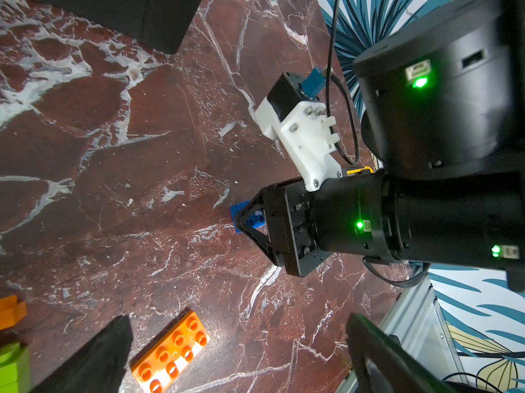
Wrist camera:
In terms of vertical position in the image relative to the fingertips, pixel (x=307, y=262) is further up.
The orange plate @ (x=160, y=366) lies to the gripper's left.
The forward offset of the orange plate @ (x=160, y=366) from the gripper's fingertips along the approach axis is 4.6cm.
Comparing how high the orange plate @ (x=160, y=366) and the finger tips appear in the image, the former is lower.
